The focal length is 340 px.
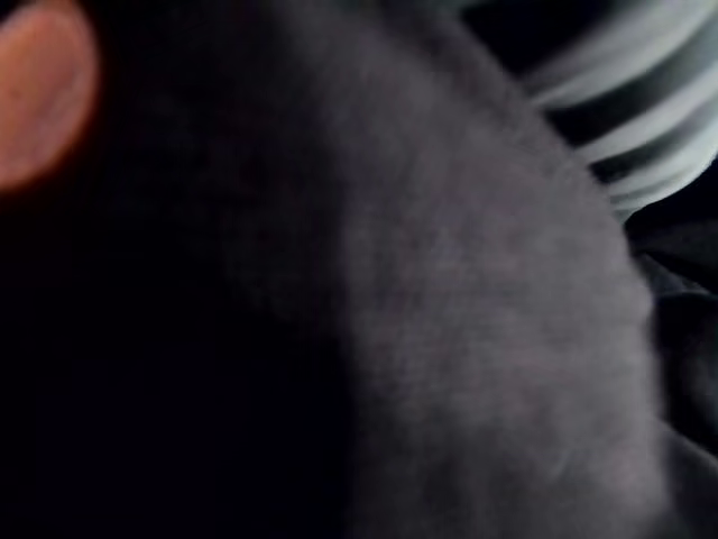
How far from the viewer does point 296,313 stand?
64 millimetres

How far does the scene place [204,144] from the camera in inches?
2.39

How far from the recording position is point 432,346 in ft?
0.248

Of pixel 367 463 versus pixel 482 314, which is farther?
pixel 482 314

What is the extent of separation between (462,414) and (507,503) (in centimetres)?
2.2

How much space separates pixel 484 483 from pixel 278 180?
7.7cm

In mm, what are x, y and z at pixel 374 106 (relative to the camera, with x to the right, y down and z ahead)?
(1, -39, 76)

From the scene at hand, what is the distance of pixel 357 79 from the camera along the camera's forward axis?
0.074 meters

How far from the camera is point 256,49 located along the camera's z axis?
6.5 centimetres

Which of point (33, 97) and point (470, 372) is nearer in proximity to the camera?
point (33, 97)

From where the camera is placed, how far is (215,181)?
2.40 inches

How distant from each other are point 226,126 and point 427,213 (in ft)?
0.151

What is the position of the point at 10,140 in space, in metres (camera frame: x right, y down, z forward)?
(-0.050, -0.020, 0.047)

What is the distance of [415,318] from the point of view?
0.247 feet

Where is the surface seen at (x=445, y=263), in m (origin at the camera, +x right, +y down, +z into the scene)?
(0.019, -0.004, 0.082)

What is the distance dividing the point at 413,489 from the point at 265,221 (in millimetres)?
57

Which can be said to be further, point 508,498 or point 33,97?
point 508,498

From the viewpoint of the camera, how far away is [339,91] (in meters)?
0.073

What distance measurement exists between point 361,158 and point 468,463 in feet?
0.228

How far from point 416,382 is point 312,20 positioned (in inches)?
3.01

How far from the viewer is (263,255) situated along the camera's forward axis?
63 mm
